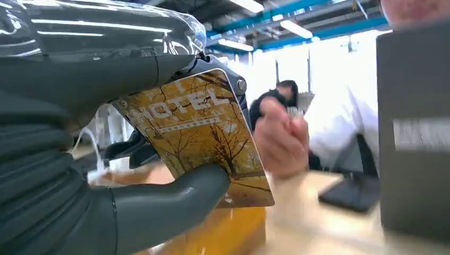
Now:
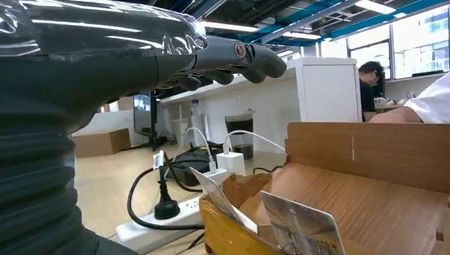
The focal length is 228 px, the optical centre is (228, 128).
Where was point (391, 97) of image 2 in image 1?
[301, 108]
